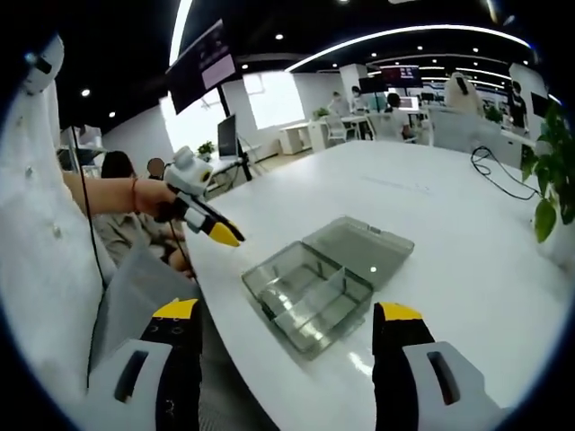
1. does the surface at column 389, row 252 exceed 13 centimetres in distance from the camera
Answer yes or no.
yes
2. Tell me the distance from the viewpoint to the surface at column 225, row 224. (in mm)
348 millimetres
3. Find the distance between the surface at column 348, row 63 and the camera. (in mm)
4129 millimetres
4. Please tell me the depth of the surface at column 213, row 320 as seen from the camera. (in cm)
26.9 centimetres
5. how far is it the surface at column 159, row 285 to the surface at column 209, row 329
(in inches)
4.5 inches
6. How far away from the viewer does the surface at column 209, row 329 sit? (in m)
0.263 metres
